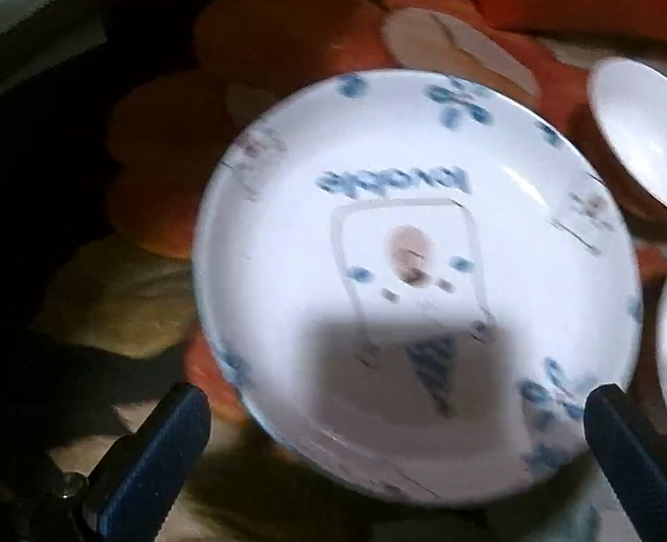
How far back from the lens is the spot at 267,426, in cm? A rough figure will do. 14 centimeters.
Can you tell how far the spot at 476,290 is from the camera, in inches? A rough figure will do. 8 inches.
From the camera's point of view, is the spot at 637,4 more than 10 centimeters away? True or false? True.
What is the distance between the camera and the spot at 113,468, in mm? 78 millimeters.
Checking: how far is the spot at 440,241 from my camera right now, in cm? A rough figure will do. 20 centimeters.
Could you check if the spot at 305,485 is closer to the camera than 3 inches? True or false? False.
